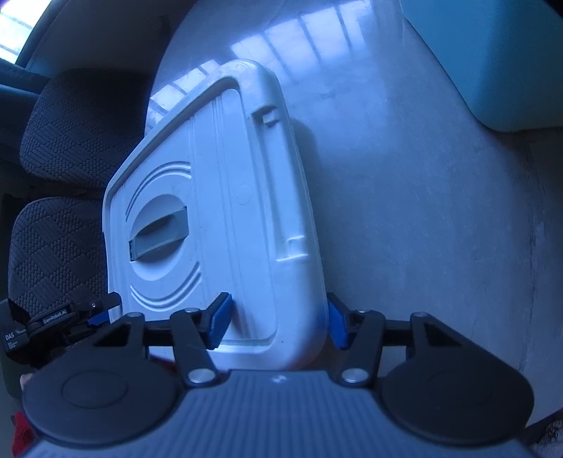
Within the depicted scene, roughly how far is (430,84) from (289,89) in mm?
144

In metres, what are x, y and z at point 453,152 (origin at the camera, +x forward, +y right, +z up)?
(0.164, 0.135, 0.065)

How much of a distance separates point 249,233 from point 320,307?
5.4 centimetres

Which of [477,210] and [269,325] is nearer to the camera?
[269,325]

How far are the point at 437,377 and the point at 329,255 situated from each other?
151 mm

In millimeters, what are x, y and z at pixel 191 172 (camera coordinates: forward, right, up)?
(180, -64, 46)

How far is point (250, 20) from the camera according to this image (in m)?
0.307

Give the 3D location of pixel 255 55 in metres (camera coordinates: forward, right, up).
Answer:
(0.281, -0.031, 0.233)

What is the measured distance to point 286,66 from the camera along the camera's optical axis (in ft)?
0.837

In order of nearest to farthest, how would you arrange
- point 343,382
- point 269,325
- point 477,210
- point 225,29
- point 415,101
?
1. point 343,382
2. point 269,325
3. point 477,210
4. point 415,101
5. point 225,29

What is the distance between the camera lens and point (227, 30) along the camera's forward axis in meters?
0.325

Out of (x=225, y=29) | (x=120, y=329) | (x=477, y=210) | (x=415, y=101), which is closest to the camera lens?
(x=120, y=329)

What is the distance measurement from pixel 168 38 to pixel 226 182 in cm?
60.7

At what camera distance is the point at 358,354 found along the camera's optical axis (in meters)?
0.066

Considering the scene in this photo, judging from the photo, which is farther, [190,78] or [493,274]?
[190,78]

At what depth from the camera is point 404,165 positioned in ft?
0.603

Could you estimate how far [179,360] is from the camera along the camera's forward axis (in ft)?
0.203

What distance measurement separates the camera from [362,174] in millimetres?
195

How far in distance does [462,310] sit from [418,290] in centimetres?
3.9

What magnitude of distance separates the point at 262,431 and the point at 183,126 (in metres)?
0.215

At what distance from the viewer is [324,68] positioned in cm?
23.1

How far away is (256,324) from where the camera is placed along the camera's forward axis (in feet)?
0.440
